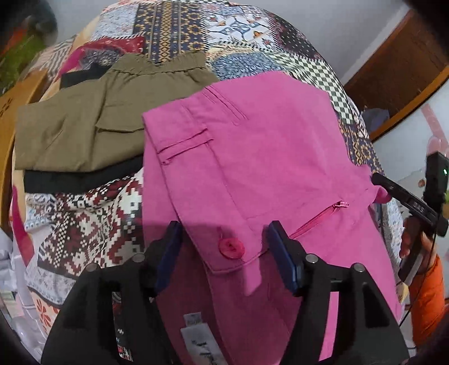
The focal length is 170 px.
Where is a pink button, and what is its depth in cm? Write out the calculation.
Position in the image: (230, 247)
Endpoints: (218, 249), (244, 247)
Size in the image = √((244 − 218)² + (249 − 247)²) = 26 px
Real size ≈ 1.6 cm
Distance = focal length × real size / size in the image = 170 × 1.6 / 26 = 10.5 cm
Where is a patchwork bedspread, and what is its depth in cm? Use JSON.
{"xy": [84, 224], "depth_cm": 16.0}
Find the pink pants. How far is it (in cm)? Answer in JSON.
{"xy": [252, 157], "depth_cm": 14.6}
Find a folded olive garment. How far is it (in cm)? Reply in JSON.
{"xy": [92, 123], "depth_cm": 16.5}
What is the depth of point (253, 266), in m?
0.10
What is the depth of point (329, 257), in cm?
11.2
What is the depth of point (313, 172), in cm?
15.3
